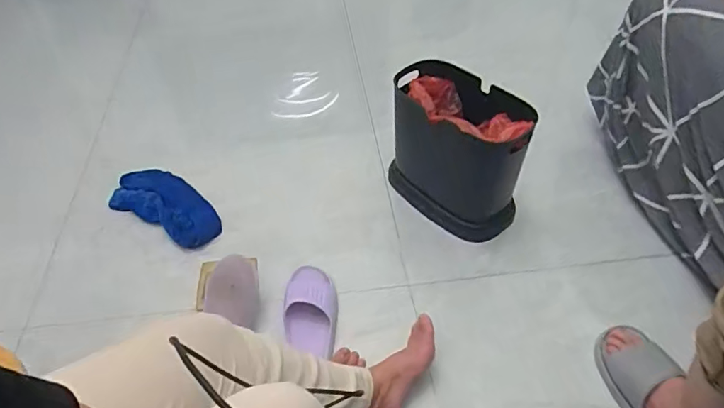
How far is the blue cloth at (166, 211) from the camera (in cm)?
120.4
